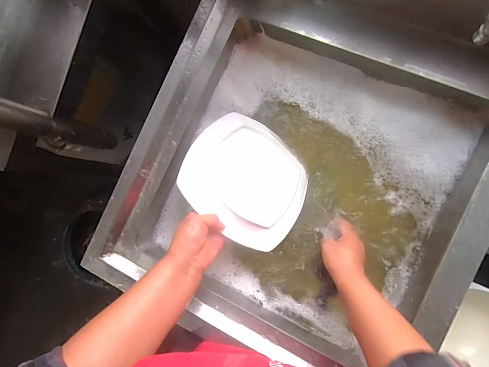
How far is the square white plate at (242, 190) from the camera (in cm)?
51.6
